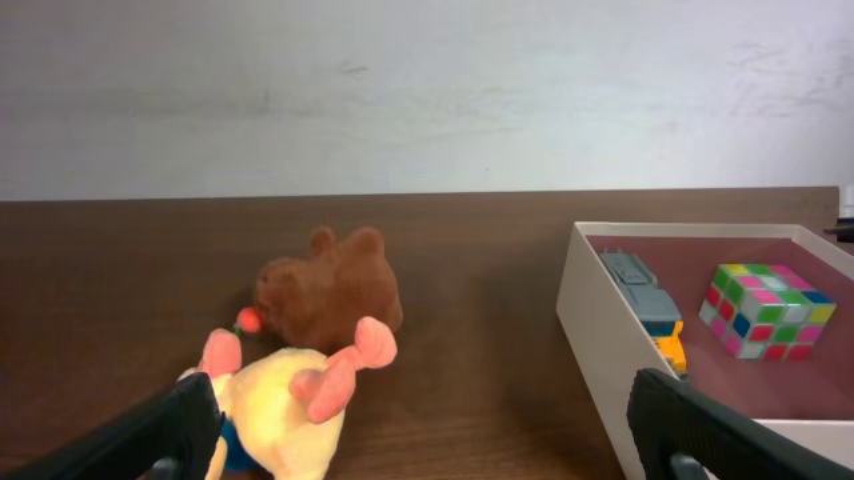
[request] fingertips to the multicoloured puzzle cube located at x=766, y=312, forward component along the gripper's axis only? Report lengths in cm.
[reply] Approximately 19.6 cm.
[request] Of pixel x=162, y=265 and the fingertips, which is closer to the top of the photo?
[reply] Pixel x=162, y=265.
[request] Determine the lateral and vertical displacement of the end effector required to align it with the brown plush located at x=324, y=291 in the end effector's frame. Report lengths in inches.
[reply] Left 3.0 in / down 4.1 in.
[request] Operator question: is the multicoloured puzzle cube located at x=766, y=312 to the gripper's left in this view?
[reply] No.
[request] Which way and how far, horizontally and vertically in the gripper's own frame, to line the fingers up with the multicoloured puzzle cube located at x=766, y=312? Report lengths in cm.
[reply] Right 25.4 cm / down 11.8 cm.
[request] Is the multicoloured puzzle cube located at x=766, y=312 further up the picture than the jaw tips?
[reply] Yes.
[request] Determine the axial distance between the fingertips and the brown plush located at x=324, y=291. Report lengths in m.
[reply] Approximately 0.203 m.
